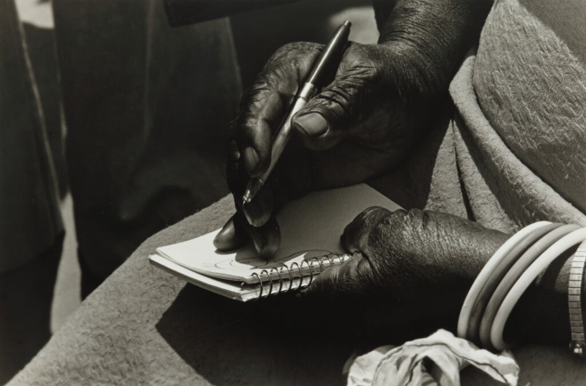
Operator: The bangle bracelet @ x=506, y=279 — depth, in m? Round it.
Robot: The bangle bracelet @ x=506, y=279 sits about 0.45 m away.
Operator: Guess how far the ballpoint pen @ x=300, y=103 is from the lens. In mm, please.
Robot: Estimated at 560 mm.
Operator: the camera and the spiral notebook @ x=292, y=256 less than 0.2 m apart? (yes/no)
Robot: no
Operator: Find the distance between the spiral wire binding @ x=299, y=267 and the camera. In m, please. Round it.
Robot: It's 0.51 m away.
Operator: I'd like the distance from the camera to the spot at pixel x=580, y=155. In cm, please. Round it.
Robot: That's 48 cm.
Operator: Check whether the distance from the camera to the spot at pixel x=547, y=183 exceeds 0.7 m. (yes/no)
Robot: no
